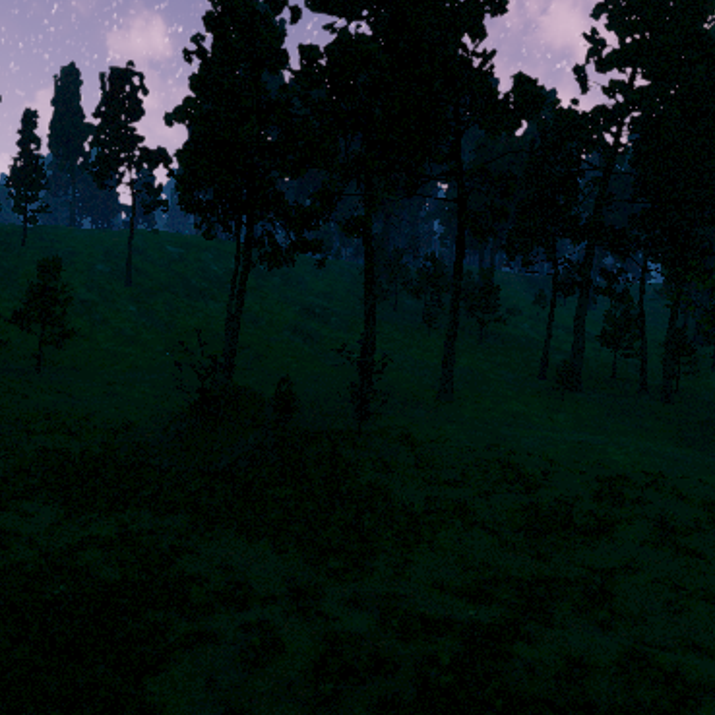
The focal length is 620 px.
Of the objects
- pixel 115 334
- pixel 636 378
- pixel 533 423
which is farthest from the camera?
pixel 636 378

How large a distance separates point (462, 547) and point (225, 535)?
28.8ft

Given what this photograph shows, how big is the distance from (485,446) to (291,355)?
2625 centimetres

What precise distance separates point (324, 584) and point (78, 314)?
165ft

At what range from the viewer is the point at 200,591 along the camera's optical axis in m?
17.8

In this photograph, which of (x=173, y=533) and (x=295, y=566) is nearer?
(x=295, y=566)

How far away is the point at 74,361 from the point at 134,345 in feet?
22.8

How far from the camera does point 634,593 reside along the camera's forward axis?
21652mm

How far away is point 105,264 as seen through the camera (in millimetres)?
73737

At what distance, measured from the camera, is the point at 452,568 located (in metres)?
22.0

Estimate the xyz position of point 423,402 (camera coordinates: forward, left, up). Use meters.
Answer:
(49.55, -4.96, -3.42)

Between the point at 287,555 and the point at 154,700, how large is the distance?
9291mm

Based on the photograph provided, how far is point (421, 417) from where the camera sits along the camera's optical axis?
45512 millimetres

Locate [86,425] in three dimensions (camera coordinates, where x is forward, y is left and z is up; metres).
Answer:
(35.28, 16.00, -3.97)

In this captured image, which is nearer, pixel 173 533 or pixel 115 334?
pixel 173 533

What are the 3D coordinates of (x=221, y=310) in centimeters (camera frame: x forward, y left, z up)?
(7158, 1613, 552)

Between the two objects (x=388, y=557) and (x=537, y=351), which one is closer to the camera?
(x=388, y=557)

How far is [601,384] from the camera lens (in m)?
63.5

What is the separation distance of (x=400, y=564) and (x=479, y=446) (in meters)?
17.6

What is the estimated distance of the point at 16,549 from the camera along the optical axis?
1866 cm

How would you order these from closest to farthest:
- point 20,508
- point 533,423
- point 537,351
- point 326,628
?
point 326,628 → point 20,508 → point 533,423 → point 537,351

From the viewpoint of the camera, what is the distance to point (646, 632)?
62.4 ft

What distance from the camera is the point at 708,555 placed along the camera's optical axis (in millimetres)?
25645
